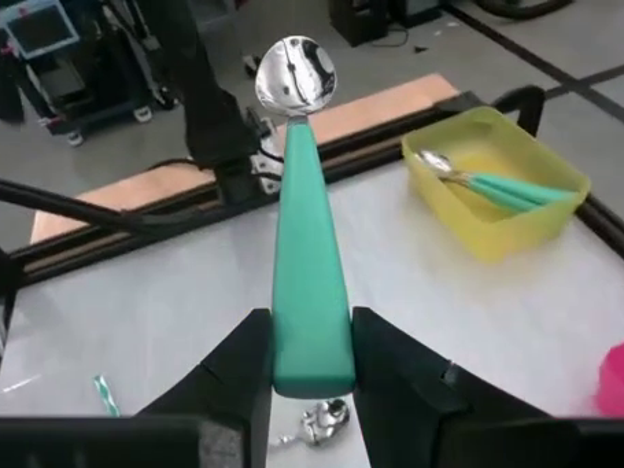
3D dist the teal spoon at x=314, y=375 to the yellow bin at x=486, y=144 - 583 millimetres.
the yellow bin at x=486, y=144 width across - 205 millimetres.
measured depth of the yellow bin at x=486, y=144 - 576 millimetres.
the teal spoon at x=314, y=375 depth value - 92 millimetres.
